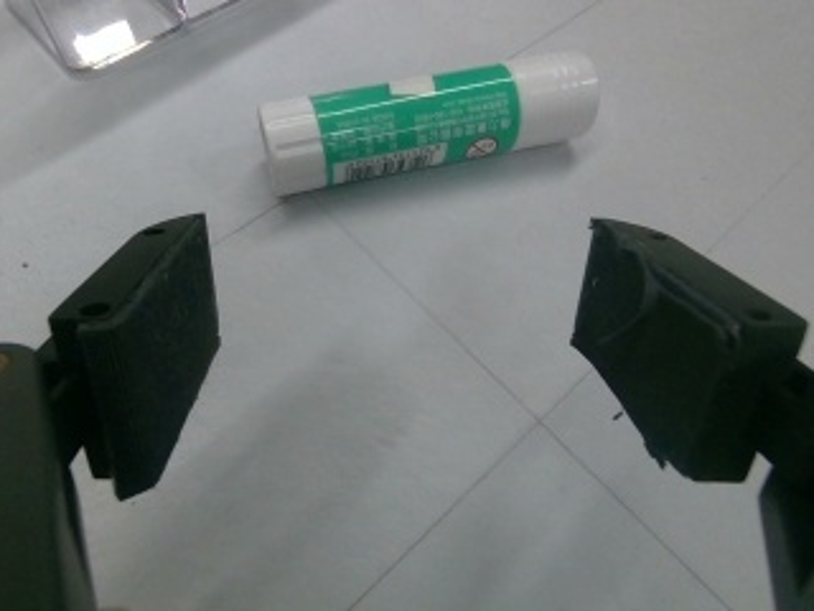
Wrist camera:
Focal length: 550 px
longest dimension the glue stick
In centimeters, please.
=> Roughly 9.6cm
Would you mind estimating how wide the glue stick is (centimeters)?
=> Roughly 2.3cm
distance camera the glue stick
In centimeters, please.
=> Roughly 15.0cm
